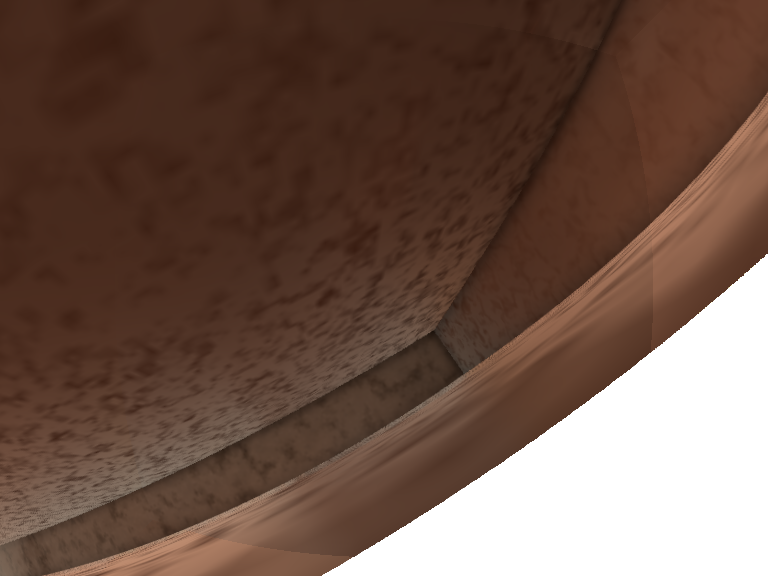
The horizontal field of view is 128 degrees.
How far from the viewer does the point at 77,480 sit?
39.0 cm

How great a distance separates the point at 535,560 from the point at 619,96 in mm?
1112

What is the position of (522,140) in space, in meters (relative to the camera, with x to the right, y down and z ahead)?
(0.153, -0.163, 0.333)

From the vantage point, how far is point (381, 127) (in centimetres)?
21.3

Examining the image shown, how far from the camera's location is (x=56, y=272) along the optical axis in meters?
0.136

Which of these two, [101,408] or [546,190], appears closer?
[101,408]

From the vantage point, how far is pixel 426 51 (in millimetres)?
172

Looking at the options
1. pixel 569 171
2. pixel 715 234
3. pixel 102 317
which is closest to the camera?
pixel 715 234

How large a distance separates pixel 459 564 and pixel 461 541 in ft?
0.239

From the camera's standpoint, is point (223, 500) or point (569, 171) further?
point (223, 500)

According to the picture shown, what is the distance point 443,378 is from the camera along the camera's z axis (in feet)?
3.105

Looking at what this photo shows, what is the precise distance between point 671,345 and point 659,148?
127.5 cm

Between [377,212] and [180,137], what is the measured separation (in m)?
0.190

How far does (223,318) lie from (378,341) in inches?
17.92

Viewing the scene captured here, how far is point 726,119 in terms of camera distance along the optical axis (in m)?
0.166

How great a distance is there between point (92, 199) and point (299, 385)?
58.8 cm

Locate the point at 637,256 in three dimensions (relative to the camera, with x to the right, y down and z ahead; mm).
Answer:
(71, -9, 77)

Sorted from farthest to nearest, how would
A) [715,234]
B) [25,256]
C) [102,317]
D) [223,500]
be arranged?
[223,500]
[102,317]
[25,256]
[715,234]

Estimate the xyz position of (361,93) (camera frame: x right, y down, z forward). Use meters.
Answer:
(-0.013, -0.114, 0.179)

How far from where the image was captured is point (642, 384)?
0.975m

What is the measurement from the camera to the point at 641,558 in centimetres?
68.2

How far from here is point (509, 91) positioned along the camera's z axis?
0.809ft
